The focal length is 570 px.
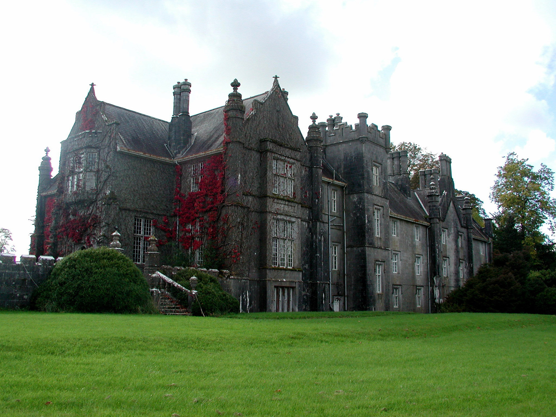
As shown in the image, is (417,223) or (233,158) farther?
(417,223)

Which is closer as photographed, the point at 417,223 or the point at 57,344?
the point at 57,344

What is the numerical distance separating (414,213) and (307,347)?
112 ft

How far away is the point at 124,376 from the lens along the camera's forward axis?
28.8 ft

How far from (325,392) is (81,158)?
82.5 feet

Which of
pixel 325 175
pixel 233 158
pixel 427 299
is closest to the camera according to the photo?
pixel 233 158

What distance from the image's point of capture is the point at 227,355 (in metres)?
11.5

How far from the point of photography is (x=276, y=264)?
3027 cm

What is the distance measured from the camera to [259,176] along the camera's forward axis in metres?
30.6

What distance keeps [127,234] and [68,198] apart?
4078mm

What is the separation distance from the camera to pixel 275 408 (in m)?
7.48

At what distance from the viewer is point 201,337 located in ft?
43.2

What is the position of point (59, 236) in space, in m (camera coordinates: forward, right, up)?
(30.72, -11.85, -1.50)

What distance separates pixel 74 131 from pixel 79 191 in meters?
4.25

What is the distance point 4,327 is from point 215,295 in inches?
450

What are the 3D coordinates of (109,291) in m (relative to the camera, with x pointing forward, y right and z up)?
(20.89, -6.23, -3.07)

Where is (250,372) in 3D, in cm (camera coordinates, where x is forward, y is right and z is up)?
(983, -48, -285)

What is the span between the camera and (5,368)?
28.8 feet

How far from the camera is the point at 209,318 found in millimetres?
20016

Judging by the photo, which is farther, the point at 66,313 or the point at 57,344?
the point at 66,313

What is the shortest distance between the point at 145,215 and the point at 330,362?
20862 mm

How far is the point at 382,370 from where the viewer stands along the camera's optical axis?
10773 millimetres

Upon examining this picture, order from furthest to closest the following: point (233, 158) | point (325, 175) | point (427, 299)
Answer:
point (427, 299) > point (325, 175) > point (233, 158)
